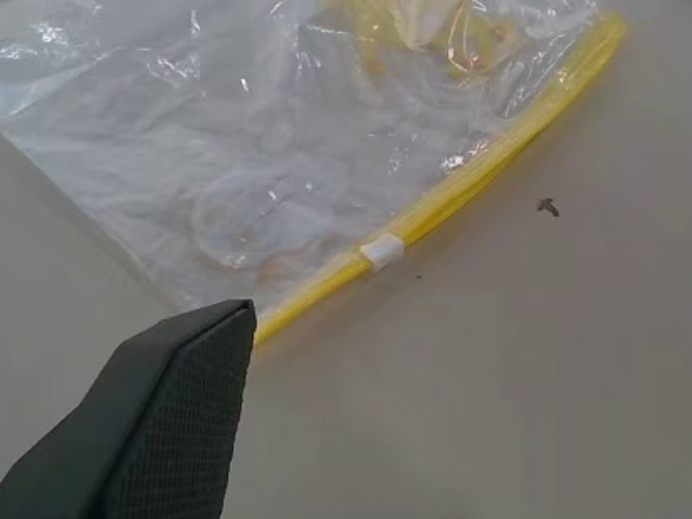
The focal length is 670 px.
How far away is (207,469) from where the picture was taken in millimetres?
82

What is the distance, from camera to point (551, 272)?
186 millimetres

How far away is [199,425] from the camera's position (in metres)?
0.080

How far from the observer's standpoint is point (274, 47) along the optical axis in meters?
0.254

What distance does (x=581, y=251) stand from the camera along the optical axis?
19.1 cm

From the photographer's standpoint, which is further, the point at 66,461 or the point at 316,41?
the point at 316,41

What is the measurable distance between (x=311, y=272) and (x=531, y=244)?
0.065m

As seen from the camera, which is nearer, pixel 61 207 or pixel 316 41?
pixel 61 207

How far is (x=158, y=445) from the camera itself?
6.9 centimetres

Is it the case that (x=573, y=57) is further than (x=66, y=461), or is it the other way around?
(x=573, y=57)

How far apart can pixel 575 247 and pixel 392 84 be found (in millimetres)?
93

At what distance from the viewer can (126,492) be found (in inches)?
2.46

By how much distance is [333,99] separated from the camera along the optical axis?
235mm

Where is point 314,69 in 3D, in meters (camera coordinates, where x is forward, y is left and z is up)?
(0.247, 0.011, 0.069)

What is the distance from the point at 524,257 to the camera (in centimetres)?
18.9

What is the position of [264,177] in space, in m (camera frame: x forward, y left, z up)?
(0.209, 0.025, 0.025)

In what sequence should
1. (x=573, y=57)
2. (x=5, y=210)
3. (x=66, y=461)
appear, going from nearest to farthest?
(x=66, y=461), (x=5, y=210), (x=573, y=57)

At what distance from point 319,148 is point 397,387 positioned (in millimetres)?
90

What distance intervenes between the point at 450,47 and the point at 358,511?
185 mm

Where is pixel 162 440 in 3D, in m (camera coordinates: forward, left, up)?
(0.070, 0.019, -0.019)

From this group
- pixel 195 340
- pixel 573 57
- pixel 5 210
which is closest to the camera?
pixel 195 340

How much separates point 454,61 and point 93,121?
0.130 metres

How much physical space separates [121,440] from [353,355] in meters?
0.107
